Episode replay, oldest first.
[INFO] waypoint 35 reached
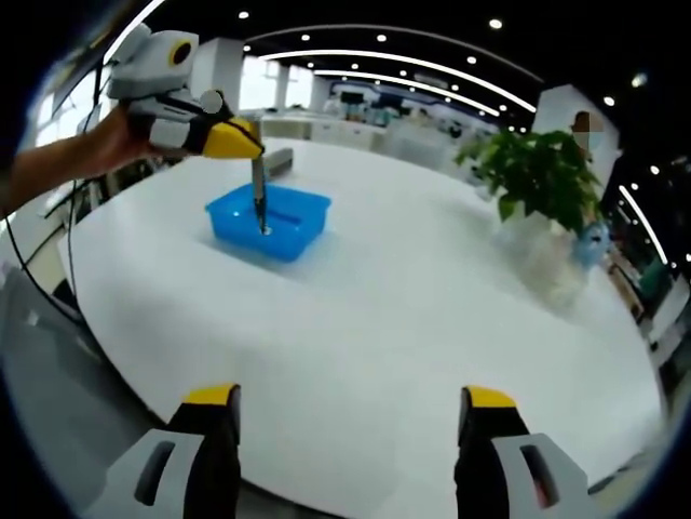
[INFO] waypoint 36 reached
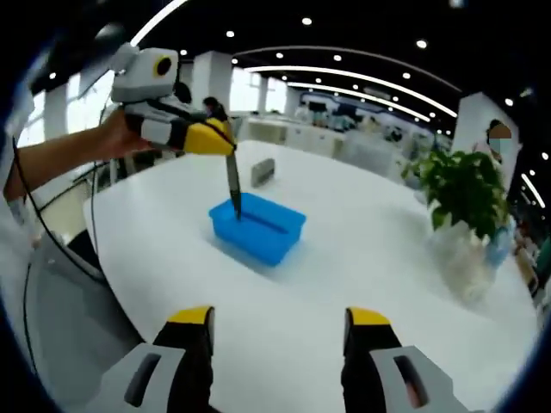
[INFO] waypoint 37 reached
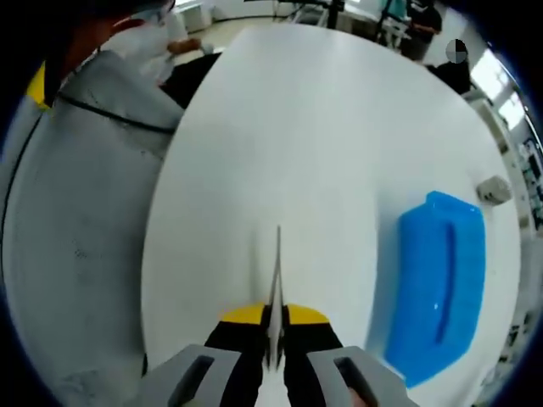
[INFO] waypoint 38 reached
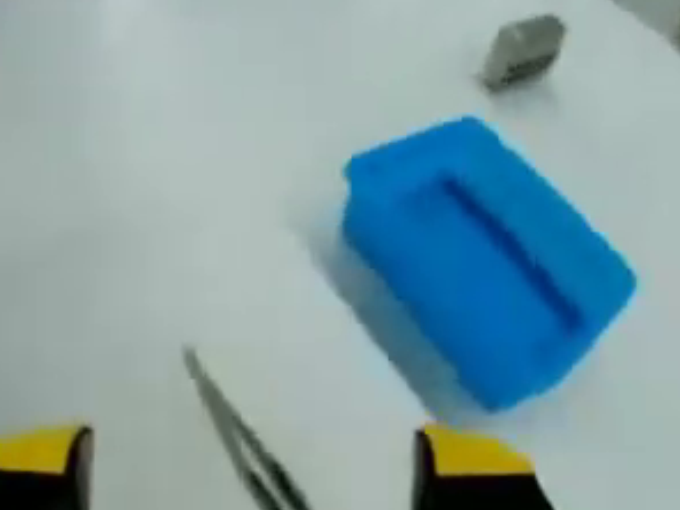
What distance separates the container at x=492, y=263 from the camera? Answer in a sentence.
Measured from the camera, the container at x=492, y=263 is 32.2 cm away.
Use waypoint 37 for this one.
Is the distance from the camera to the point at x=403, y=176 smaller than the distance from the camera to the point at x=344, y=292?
no
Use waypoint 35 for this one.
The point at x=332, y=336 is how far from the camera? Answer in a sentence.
Judging by eye, the point at x=332, y=336 is 22.8 cm from the camera.
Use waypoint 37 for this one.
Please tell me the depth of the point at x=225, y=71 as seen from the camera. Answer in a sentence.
The point at x=225, y=71 sits 20.8 cm from the camera.
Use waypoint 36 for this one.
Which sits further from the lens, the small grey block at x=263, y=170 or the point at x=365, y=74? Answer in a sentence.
Of the point at x=365, y=74 and the small grey block at x=263, y=170, the one with the larger depth is the point at x=365, y=74.
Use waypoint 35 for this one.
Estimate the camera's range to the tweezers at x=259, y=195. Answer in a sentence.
The tweezers at x=259, y=195 appear at a camera distance of 18.8 cm.
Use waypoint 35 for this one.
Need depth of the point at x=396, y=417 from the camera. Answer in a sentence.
The estimated depth of the point at x=396, y=417 from the camera is 17.0 cm.
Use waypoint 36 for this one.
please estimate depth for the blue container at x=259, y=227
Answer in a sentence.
Along the camera's viewing axis, the blue container at x=259, y=227 is 41.4 cm out.
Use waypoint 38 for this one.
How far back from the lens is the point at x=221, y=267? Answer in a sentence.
The point at x=221, y=267 is at a depth of 28.1 cm.
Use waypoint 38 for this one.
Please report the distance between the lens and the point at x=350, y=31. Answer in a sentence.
The camera's distance to the point at x=350, y=31 comes out to 48.2 cm.
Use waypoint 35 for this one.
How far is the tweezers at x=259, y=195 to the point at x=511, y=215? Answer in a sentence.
The straight-line distance between the tweezers at x=259, y=195 and the point at x=511, y=215 is 48.3 cm.
